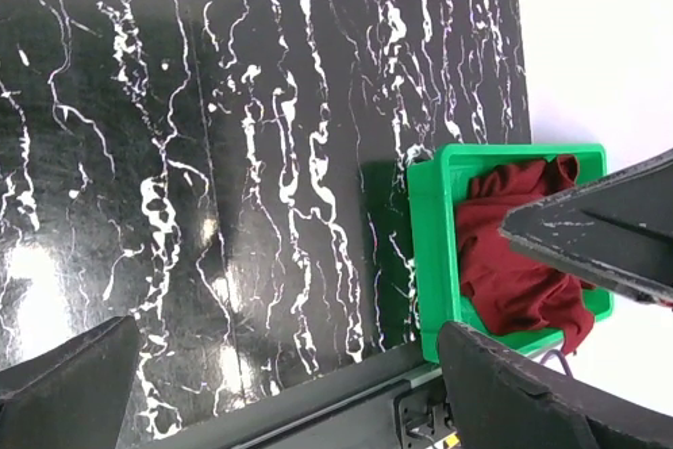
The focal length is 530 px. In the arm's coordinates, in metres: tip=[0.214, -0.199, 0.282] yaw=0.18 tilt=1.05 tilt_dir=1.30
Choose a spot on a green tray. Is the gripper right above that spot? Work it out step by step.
Green tray: pixel (438, 180)
Where the gripper would land: (54, 300)
Gap right in the picture ≈ 0.348 m
Gap up in the picture ≈ 0.119 m
Picture right, in the arm's axes = (cos(yaw), sin(yaw)) = (cos(0.18), sin(0.18)) = (0.984, 0.179)
Picture up, in the arm's axes = (-sin(yaw), cos(yaw)) = (-0.179, 0.984)
Move = gap right · picture right + gap up · picture up = 0.348 · (0.984, 0.179) + 0.119 · (-0.179, 0.984) = (0.321, 0.179) m
New position = tip + move = (0.214, -0.199) + (0.321, 0.179) = (0.535, -0.020) m
Distance to move = √(0.321² + 0.179²) = 0.368 m
Lined up (within 0.02 m)? 0.368 ≥ 0.02, so no
